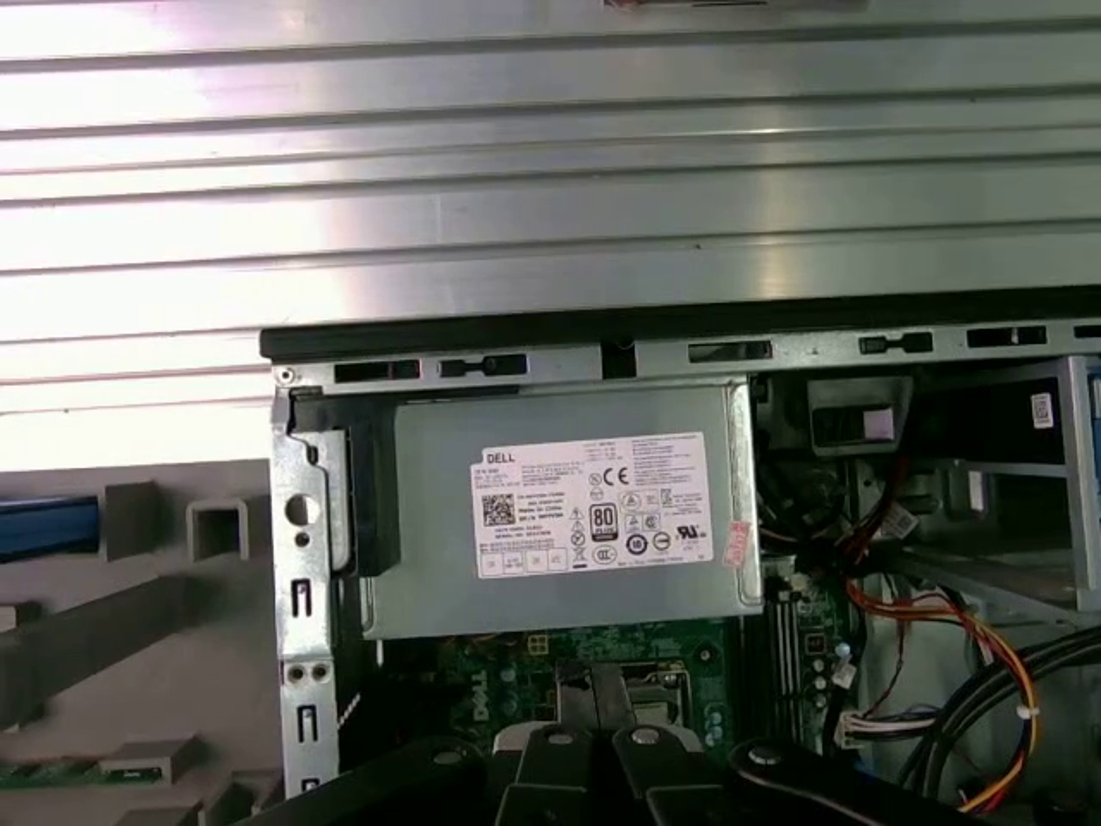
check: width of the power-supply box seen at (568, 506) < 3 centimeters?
no
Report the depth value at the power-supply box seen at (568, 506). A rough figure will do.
about 22 centimeters
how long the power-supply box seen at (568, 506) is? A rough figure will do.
about 11 centimeters
